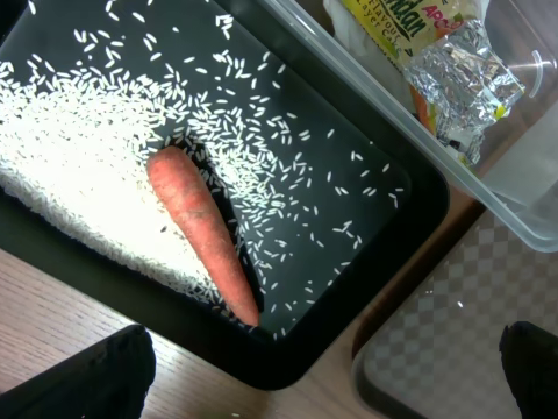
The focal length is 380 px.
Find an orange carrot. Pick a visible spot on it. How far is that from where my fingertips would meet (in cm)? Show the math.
Where the fingertips would meet: pixel (320, 344), depth: about 9.5 cm
Orange carrot: pixel (176, 179), depth: about 21.8 cm
Forward = object depth - fingertip depth = 21.8 - 9.5 = 12.3 cm
Right of the fingertips: about -8.5 cm
Down from the fingertips: about -5.2 cm
Total distance = sqrt(forward^2 + right^2 + down^2) = sqrt(12.3^2 + (-8.5)^2 + (-5.2)^2) = 15.8 cm
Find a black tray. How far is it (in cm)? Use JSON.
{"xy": [269, 362], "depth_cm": 28.3}
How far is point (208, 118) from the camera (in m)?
0.236
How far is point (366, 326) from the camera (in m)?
0.303
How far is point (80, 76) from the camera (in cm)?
21.8
